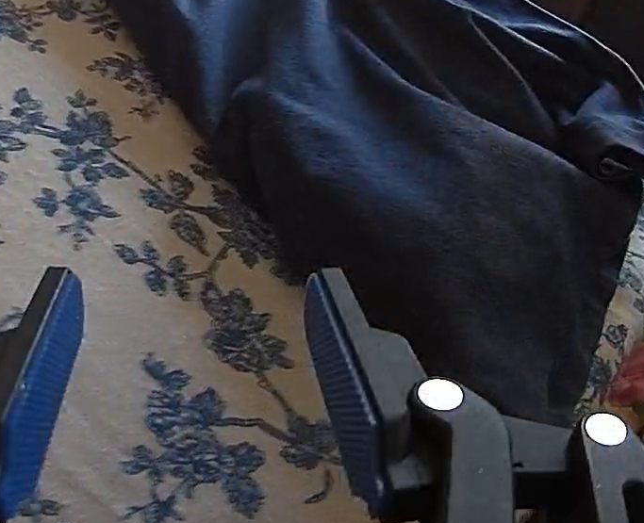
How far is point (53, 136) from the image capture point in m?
0.201

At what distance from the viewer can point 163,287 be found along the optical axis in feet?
0.599

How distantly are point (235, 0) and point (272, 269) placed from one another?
145 millimetres

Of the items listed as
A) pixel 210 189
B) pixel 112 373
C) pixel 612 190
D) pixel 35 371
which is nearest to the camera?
pixel 35 371

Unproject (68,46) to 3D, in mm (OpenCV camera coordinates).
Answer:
(-114, -96, 233)

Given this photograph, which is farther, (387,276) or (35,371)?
(387,276)

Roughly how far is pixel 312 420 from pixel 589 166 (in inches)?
6.80

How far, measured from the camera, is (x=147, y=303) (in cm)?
17.7

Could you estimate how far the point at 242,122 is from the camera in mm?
215

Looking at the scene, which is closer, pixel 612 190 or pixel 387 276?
pixel 387 276

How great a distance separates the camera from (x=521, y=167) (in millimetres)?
228

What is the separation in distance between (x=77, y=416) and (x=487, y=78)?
238mm

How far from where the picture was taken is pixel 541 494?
0.257ft

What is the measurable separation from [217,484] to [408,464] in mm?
90

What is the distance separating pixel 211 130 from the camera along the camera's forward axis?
22.0 cm

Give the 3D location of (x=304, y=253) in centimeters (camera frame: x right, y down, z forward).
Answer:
(-0.6, -0.3, 20.3)

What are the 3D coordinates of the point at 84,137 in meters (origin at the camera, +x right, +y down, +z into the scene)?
(-0.091, -0.047, 0.206)

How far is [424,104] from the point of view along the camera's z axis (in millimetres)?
230

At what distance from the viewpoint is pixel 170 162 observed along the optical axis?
0.214m

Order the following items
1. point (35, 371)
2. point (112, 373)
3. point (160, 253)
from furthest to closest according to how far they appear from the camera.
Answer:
point (160, 253), point (112, 373), point (35, 371)

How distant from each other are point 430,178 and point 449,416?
0.466 ft

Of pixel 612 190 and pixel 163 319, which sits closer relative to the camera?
pixel 163 319

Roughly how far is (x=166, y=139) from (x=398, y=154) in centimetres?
9.1
